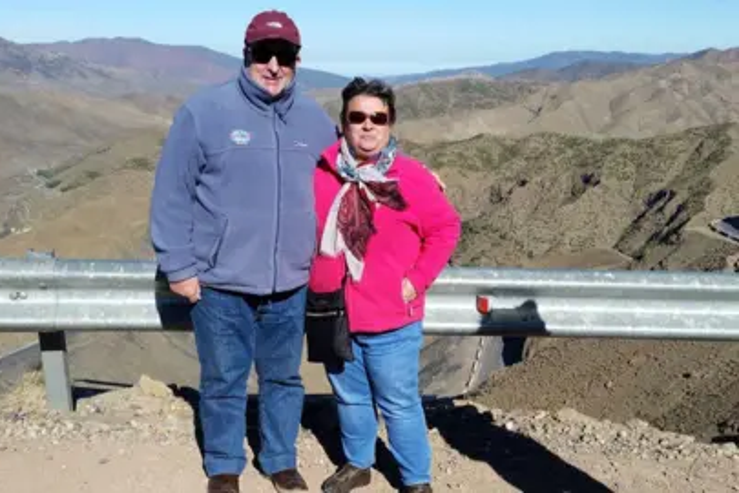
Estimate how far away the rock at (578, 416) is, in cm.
482.4
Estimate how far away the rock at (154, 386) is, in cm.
494.1
